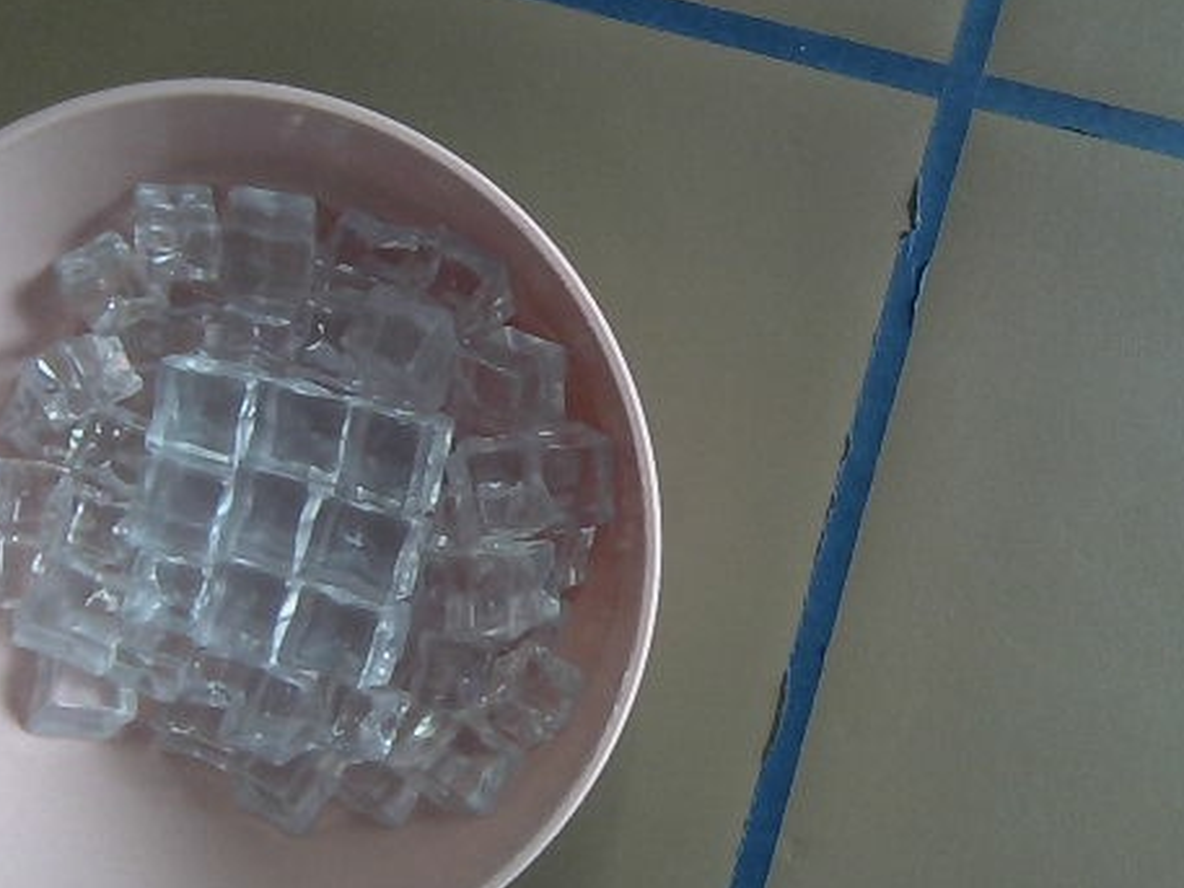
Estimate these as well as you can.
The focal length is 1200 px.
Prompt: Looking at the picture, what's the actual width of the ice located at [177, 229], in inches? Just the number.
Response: 0.8

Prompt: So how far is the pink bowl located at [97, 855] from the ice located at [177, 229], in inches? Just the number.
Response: 6.3

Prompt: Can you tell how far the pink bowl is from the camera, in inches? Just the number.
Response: 11.8

